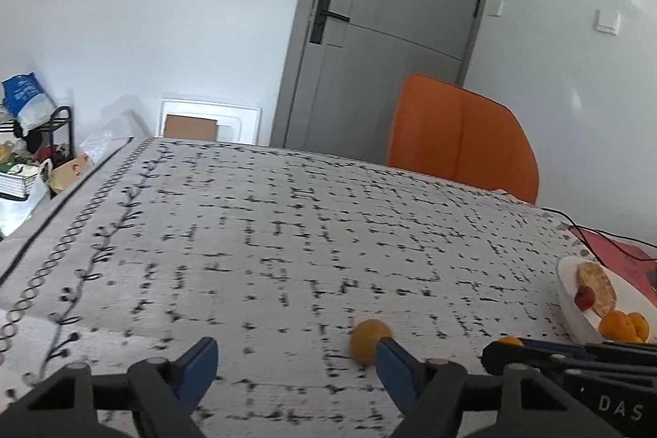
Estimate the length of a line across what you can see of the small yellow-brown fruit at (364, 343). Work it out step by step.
Actual size ≈ 2.7 cm
Edges: (354, 360), (380, 320)
Size in the image = √((380 - 354)² + (360 - 320)²) = 48 px
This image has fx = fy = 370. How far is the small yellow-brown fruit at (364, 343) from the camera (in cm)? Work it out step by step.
Depth = focal length × actual size / size in the image = 370 × 2.7 / 48 = 20.8 cm
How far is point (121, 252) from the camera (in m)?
0.234
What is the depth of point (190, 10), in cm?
127.9
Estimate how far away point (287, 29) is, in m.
1.386
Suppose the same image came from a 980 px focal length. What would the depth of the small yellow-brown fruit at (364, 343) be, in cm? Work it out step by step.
Depth = focal length × actual size / size in the image = 980 × 2.7 / 48 = 55.1 cm
